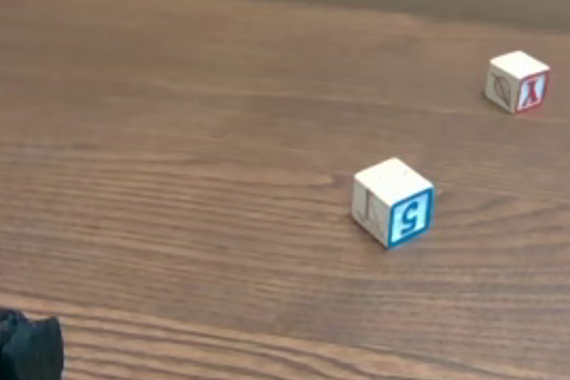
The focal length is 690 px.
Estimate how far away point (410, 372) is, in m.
0.292
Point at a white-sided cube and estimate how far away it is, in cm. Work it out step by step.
Position in the image: (390, 192)
Opposite edges: (362, 169), (423, 231)
Apparent span = √((423 − 362)² + (231 − 169)²) = 87 px
True span ≈ 4.5 cm
Distance from the camera = focal length × true span / apparent span = 690 × 4.5 / 87 = 35.7 cm
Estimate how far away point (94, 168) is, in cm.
40.5
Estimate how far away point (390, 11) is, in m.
0.626
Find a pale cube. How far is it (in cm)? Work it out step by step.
Position in the image: (518, 75)
Opposite edges: (488, 81), (547, 81)
Apparent span = 547 − 488 = 59 px
True span ≈ 4.0 cm
Distance from the camera = focal length × true span / apparent span = 690 × 4.0 / 59 = 46.8 cm
